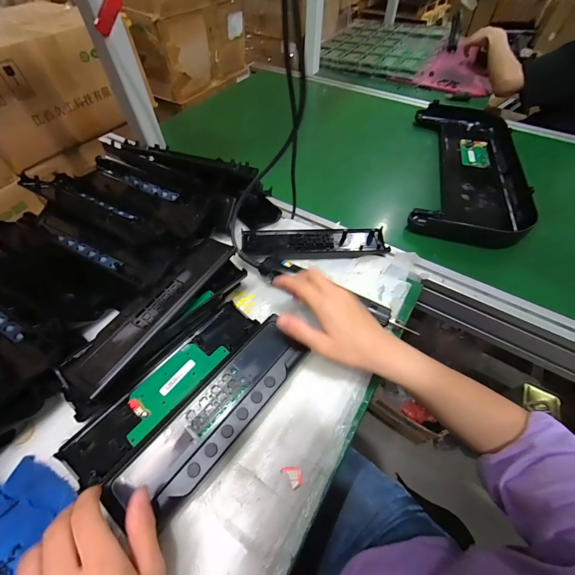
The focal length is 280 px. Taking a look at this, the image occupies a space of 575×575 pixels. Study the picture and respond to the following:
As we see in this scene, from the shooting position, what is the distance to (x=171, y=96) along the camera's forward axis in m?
1.143

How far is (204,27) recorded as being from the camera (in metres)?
1.141

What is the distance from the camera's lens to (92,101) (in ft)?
2.926

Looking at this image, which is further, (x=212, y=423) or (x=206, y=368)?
(x=206, y=368)

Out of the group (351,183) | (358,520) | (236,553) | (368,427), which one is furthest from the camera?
(368,427)

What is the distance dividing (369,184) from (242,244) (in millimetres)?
542

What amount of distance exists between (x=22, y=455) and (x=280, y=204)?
0.511 m

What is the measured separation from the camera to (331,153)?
3.071 feet

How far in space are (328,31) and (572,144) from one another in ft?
5.716

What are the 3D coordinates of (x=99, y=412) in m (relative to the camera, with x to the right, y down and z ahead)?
(-0.215, 0.143, 0.322)

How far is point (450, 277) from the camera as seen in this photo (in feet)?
1.473

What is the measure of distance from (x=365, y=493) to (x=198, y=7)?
1.643 m

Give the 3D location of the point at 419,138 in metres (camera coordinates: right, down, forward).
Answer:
(0.349, -0.393, 0.742)

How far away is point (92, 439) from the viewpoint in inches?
12.18

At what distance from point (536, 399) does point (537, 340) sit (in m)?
0.646

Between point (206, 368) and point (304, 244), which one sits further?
point (304, 244)

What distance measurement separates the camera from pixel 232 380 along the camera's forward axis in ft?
1.036

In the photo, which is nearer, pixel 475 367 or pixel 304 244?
pixel 304 244

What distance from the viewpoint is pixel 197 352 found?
14.32 inches

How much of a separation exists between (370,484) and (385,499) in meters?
0.028

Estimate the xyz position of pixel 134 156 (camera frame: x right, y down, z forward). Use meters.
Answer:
(-0.273, -0.233, 0.501)

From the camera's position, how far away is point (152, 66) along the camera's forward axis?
3.520 ft

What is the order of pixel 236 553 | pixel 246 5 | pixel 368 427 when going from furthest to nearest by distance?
pixel 246 5 > pixel 368 427 > pixel 236 553
